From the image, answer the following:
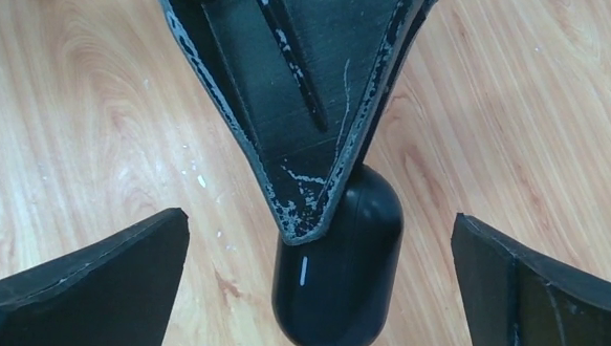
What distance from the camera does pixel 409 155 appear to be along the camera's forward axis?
1.096 ft

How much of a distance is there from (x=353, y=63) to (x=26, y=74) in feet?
0.939

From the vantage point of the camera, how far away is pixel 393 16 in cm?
10.3

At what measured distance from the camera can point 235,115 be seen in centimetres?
12.1

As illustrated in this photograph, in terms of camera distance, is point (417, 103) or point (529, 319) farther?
point (417, 103)

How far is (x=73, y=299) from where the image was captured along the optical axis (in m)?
0.090

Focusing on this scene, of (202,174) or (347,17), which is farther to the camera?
(202,174)

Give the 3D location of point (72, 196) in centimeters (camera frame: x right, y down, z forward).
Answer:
(-15.2, 1.5, 30.5)

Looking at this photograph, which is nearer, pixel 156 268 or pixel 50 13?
pixel 156 268

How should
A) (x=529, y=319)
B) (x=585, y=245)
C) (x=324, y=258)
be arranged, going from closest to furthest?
(x=529, y=319), (x=324, y=258), (x=585, y=245)

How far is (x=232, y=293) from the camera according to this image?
306mm

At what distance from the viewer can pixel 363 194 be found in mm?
130

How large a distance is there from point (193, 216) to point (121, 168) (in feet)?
0.191

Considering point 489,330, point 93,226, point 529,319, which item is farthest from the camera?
point 93,226

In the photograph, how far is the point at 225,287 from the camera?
0.306 metres

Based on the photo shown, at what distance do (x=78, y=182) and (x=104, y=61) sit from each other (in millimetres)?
86

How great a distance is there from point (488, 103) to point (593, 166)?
0.102 meters

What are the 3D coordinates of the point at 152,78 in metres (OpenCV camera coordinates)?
(-0.107, -0.067, 0.323)

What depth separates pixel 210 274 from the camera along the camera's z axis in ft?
1.004

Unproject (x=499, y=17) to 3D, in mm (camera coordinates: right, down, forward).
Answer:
(161, -129, 361)

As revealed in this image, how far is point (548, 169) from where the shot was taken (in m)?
0.344

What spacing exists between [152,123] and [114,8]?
0.089 metres

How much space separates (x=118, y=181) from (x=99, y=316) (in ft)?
0.745
